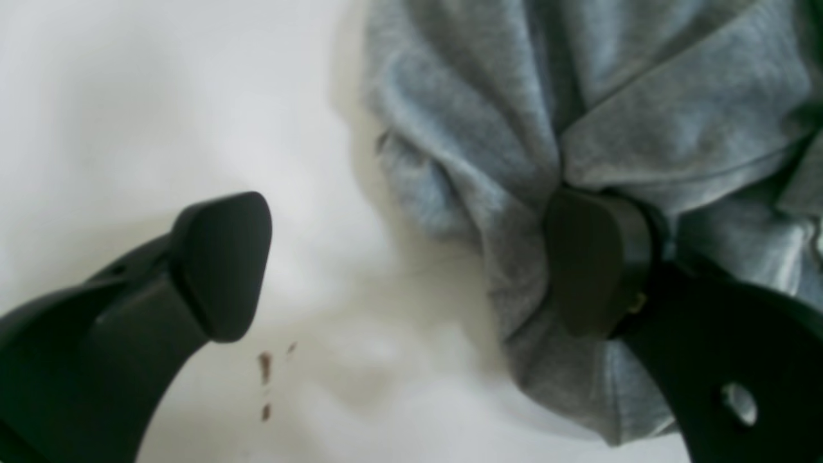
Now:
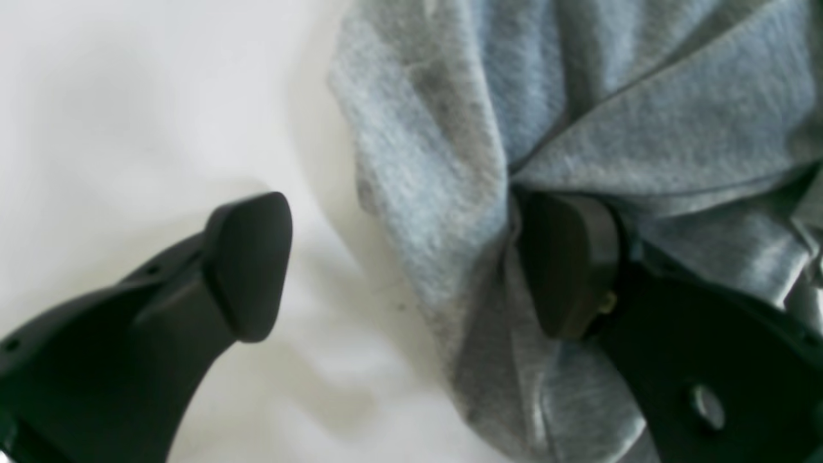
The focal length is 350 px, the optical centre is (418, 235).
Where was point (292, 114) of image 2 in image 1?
[335, 19]
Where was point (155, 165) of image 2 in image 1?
[211, 48]
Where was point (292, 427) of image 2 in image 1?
[298, 289]
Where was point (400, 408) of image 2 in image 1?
[397, 285]
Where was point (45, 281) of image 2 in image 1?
[102, 134]
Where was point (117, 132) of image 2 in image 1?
[183, 17]
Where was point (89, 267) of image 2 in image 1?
[141, 126]
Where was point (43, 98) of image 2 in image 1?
out of view
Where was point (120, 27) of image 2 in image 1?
out of view
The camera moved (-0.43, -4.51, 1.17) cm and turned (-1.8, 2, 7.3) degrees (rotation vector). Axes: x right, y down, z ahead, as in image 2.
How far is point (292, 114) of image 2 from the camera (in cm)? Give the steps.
Same point in image 1: (335, 19)
Lens distortion: small
With the camera's turn undone = (335, 19) rotated by (1.8, -2, -7.3) degrees = (292, 15)
Disparity in y = 15 − 114 = -99 px
Pixels from centre = 15 − 235 = -220 px
Depth = (focal length × move down − pixels from centre × move ahead) ÷ disparity = (350 × (-4.51) − (-220) × 1.17) ÷ (-99) = (-1578.5 − (-257.4)) ÷ (-99) = -1321.1 ÷ (-99) = 13.3 cm
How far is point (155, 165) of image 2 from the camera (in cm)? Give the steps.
Same point in image 1: (211, 48)
Lens distortion: small
With the camera's turn undone = (211, 48) rotated by (1.8, -2, -7.3) degrees = (167, 59)
Disparity in y = 59 − 165 = -106 px
Pixels from centre = 59 − 235 = -176 px
Depth = (focal length × move down − pixels from centre × move ahead) ÷ disparity = (350 × (-4.51) − (-176) × 1.17) ÷ (-106) = (-1578.5 − (-205.92)) ÷ (-106) = -1372.58 ÷ (-106) = 12.9 cm
